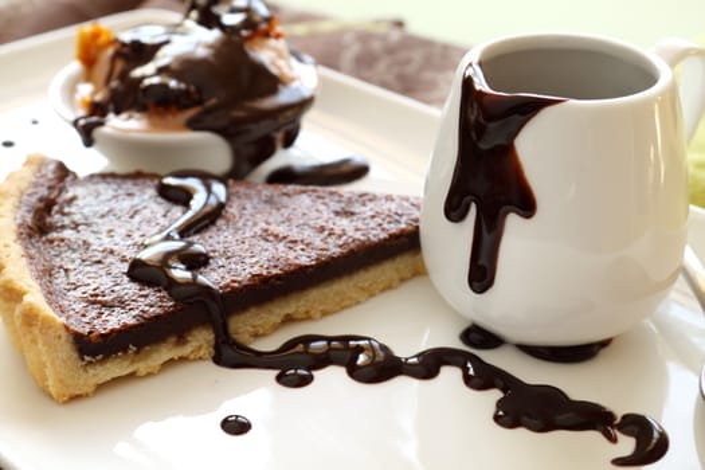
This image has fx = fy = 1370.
distance camera the chocolate tart filling
(Unit: centimetres) Number only.

34.4

How much distance separates the camera from the small white bowl? (Unit: centimetres) Number only.

38.5

